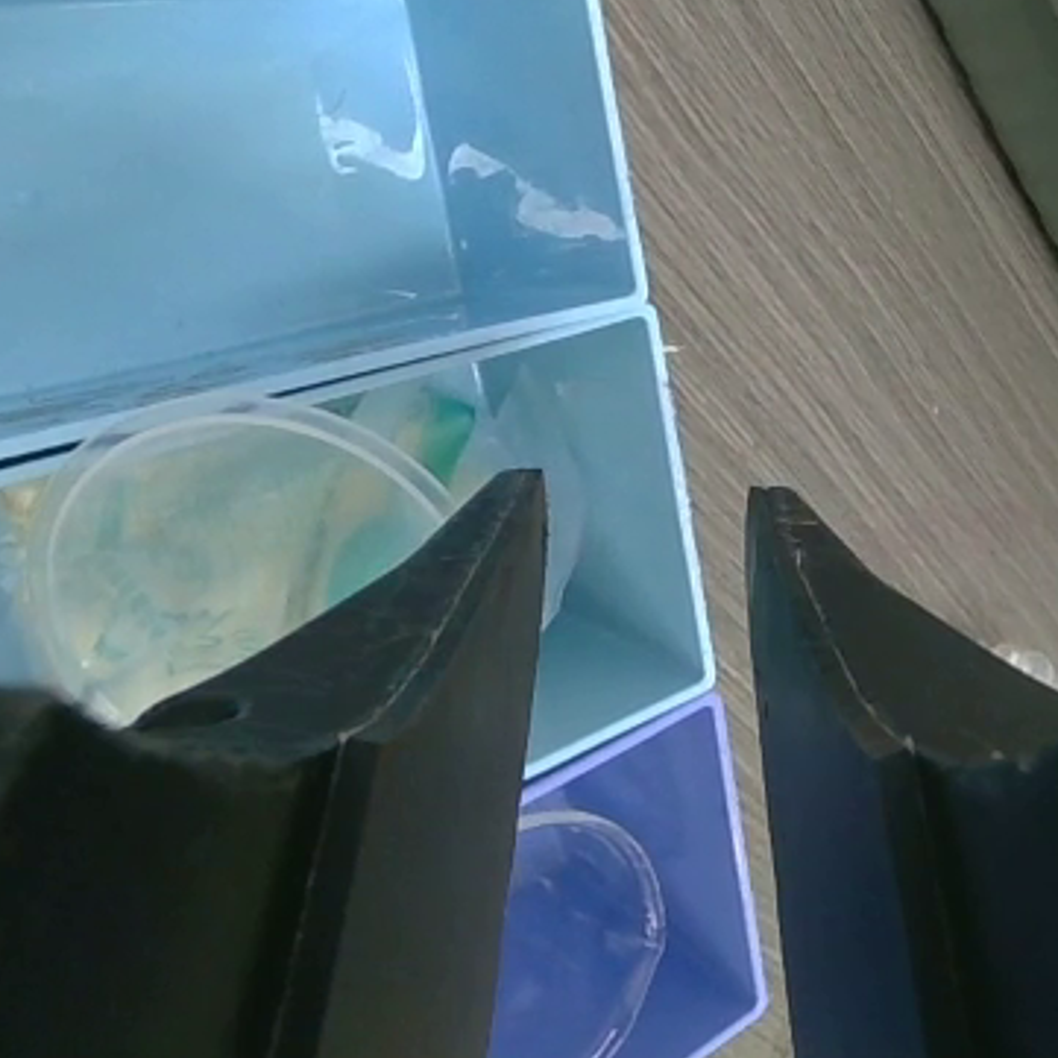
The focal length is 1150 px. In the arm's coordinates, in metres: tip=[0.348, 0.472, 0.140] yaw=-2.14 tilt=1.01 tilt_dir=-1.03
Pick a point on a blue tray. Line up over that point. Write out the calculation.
Blue tray: at (92, 139)
Spot straight below the gripper: (415, 469)
Gap right in the picture ~ -0.049 m
Gap up in the picture ~ 0.059 m
Picture right, in the arm's axes = (cos(yaw), sin(yaw)) = (cos(-2.14), sin(-2.14)) = (-0.539, -0.842)
Picture up, in the arm's axes = (-sin(yaw), cos(yaw)) = (0.842, -0.539)
Move = gap right * picture right + gap up * picture up = -0.049 * (-0.539, -0.842) + 0.059 * (0.842, -0.539) = (0.076, 0.009) m
Target = tip + move = (0.348, 0.472) + (0.076, 0.009) = (0.424, 0.481) m
Length of the move = sqrt(0.076**2 + 0.009**2) = 0.077 m
Lined up before the move (within 0.02 m)? 0.077 >= 0.02, so no
